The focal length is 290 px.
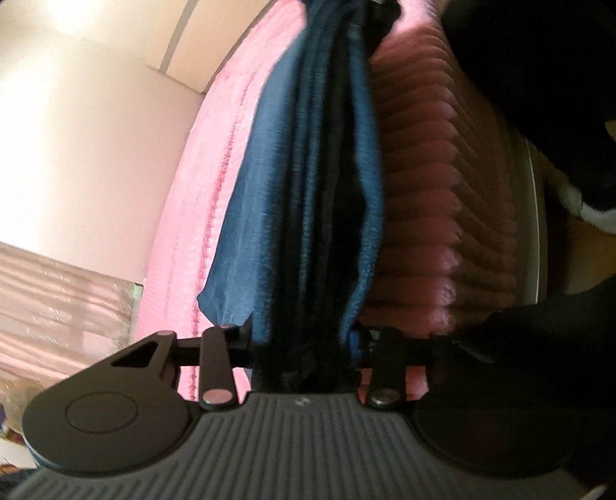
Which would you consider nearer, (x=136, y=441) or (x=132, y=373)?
(x=136, y=441)

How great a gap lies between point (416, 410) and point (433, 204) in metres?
0.13

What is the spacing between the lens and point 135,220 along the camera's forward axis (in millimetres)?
1314

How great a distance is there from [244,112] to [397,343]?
59.2 cm

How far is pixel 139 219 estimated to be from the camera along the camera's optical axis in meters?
1.33

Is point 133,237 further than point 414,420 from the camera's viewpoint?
Yes

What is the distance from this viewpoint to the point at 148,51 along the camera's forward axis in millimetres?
1181

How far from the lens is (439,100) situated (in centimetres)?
16.7

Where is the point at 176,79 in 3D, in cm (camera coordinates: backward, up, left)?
(-140.2, 100.4, 75.8)

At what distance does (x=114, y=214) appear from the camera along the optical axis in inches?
49.13

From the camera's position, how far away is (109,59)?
114.6cm

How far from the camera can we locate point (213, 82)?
1403 mm

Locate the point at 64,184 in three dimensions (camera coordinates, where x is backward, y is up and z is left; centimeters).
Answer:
(-107.4, 31.8, 120.8)

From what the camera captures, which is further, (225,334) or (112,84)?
(112,84)

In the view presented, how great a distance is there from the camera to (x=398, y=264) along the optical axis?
0.17 meters

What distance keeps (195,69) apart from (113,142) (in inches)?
23.71

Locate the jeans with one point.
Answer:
[308, 173]

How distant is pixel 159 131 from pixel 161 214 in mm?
480
